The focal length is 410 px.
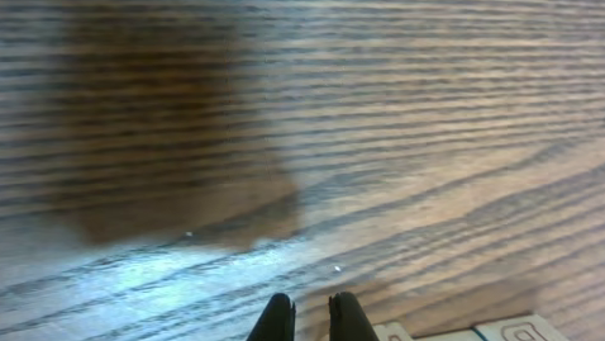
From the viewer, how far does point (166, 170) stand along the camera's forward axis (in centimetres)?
9.6

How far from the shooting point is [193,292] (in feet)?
0.359

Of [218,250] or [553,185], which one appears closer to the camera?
[218,250]

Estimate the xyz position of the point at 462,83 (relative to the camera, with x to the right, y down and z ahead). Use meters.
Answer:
(0.043, -0.024, 0.110)

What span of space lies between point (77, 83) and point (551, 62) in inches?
4.84

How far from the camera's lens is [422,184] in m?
0.119

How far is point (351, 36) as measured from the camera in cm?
9.7

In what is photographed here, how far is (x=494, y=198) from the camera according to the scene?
0.424 ft

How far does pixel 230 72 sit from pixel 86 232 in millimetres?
50

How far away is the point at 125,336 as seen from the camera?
0.355ft

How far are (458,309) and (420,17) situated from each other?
0.100 metres

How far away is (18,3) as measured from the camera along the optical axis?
7.6 centimetres

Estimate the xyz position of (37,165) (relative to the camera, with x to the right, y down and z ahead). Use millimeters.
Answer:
(-56, -1, 87)

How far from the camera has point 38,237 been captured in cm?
9.2

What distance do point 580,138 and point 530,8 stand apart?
0.049 m

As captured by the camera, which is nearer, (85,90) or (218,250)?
(85,90)

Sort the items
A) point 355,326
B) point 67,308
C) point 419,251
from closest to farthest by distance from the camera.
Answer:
point 355,326 → point 67,308 → point 419,251

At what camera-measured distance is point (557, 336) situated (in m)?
0.146

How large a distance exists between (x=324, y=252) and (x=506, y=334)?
0.080m

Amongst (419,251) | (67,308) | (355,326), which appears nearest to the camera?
(355,326)

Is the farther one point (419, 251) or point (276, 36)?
point (419, 251)

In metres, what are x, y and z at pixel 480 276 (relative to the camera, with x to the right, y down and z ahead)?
(0.061, 0.037, 0.140)
